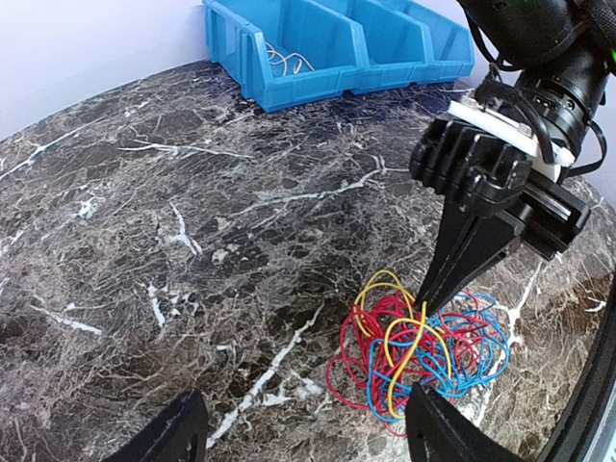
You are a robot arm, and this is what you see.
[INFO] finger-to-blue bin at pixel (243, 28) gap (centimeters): 39.8
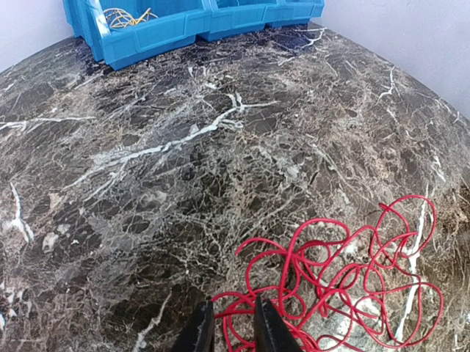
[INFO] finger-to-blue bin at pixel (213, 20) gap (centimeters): 34.1
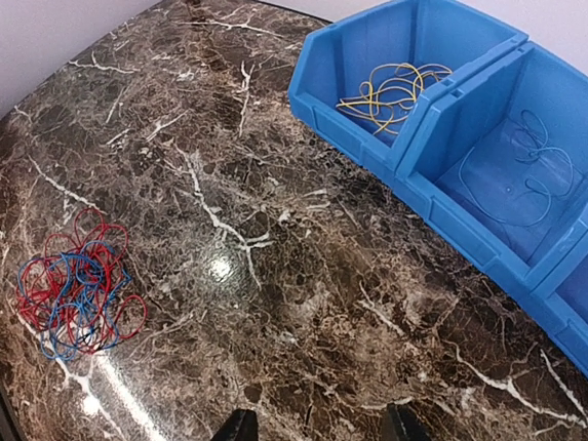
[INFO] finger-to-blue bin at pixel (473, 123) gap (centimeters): 32.3
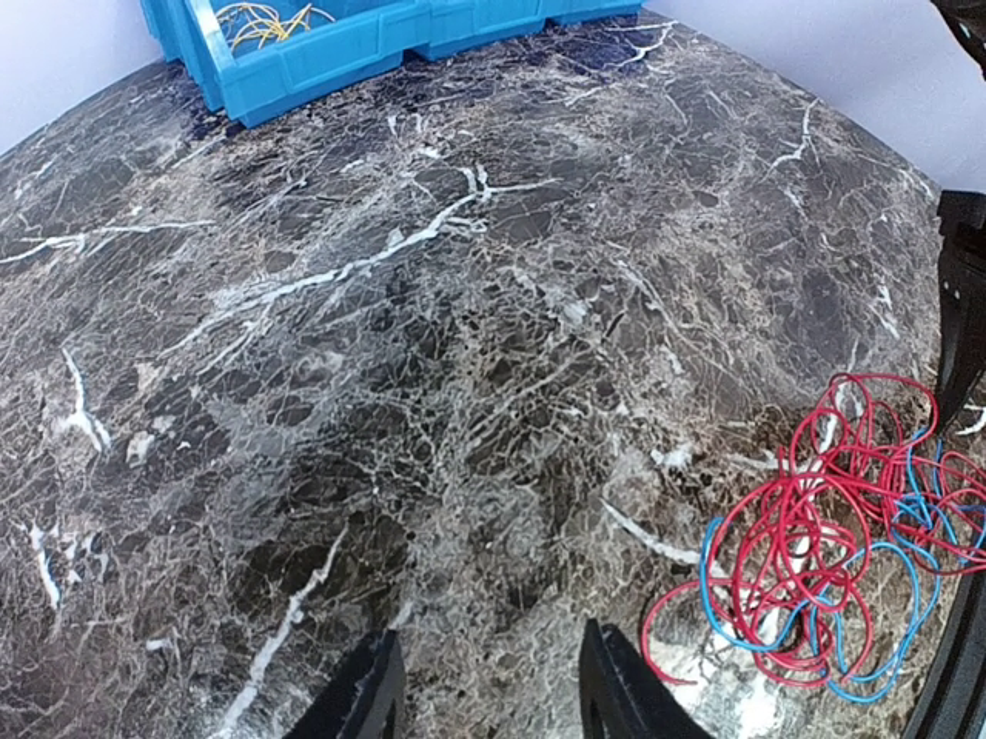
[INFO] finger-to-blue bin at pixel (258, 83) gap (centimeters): 31.5
